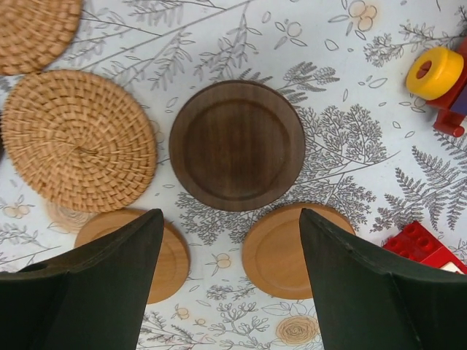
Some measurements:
Looking at the picture, are the fingertips to the right or to the left of the wood coaster at pixel column 284, row 252?
left
Answer up or down. In the frame, which way is the dark brown coaster at pixel column 237, row 144 from the wood coaster at pixel column 284, row 252?
up
